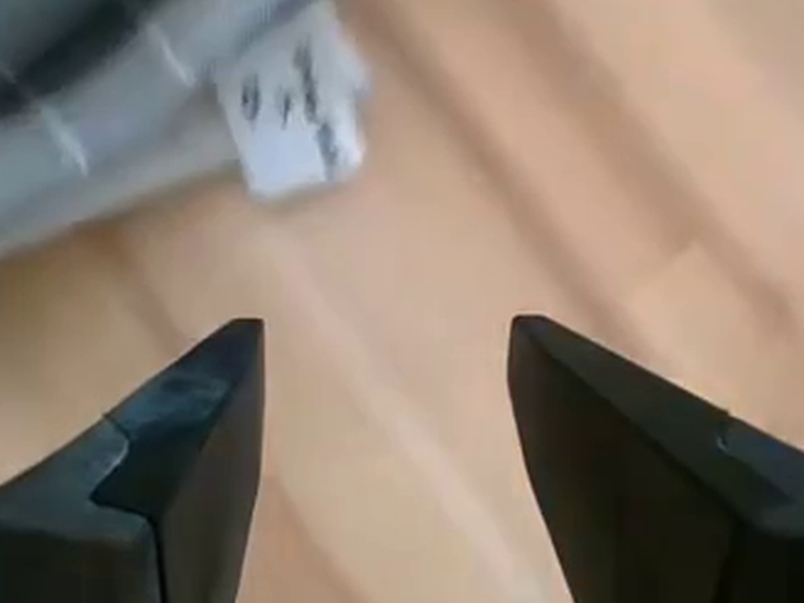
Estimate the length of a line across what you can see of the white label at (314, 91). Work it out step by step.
True size ≈ 5.0 cm
Opposite edges: (225, 122), (364, 74)
Size in the image = √((364 − 225)² + (122 − 74)²) = 147 px
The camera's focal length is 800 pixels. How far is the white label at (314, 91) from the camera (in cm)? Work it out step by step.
Distance = focal length × true size ÷ size in the image = 800 × 5.0 ÷ 147 = 27.2 cm
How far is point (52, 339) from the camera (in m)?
0.256
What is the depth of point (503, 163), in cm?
27.2
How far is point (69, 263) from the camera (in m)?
0.259
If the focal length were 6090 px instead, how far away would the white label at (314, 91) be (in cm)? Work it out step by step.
Distance = focal length × true size ÷ size in the image = 6090 × 5.0 ÷ 147 = 207.1 cm
